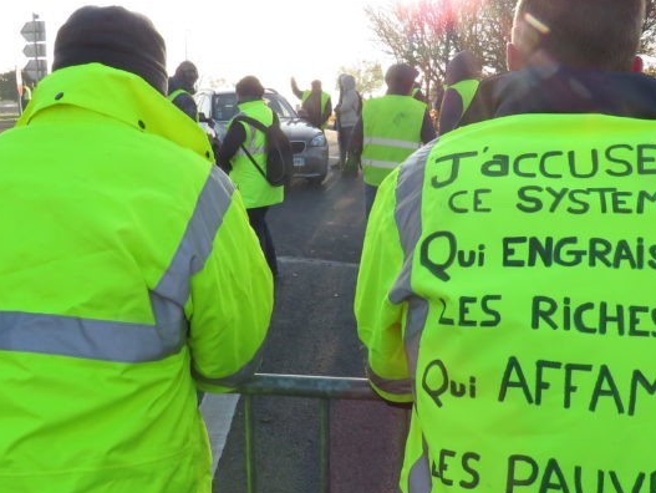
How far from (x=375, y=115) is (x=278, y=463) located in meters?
4.07

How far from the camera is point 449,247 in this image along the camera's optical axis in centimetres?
126

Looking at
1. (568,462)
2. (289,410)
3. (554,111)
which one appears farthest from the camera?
(289,410)

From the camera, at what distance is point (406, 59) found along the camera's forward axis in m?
30.9

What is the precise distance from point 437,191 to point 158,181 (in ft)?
1.83

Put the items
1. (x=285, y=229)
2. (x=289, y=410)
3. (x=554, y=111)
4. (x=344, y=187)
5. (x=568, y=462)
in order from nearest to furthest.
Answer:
1. (x=568, y=462)
2. (x=554, y=111)
3. (x=289, y=410)
4. (x=285, y=229)
5. (x=344, y=187)

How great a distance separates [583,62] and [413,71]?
18.9 feet

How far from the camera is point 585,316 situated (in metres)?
1.17

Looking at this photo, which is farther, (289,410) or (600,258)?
(289,410)

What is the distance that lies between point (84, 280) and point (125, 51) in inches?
28.7

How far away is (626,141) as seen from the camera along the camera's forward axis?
131 cm

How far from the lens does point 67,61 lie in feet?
6.22

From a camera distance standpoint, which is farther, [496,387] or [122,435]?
[122,435]

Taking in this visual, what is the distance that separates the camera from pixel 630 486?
114 cm

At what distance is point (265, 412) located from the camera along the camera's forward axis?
4.36 meters

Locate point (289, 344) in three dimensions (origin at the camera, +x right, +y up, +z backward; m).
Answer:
(-0.29, -0.72, -5.50)

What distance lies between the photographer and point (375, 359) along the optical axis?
1.52 meters

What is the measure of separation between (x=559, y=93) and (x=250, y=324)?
0.80 meters

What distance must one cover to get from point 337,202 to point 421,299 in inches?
400

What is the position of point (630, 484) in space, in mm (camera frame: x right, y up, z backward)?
(463, -365, -1137)

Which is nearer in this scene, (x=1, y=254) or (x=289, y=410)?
(x=1, y=254)

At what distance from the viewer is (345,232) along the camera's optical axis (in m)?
9.31

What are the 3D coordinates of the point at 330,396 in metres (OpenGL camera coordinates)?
(0.01, -0.41, -2.03)
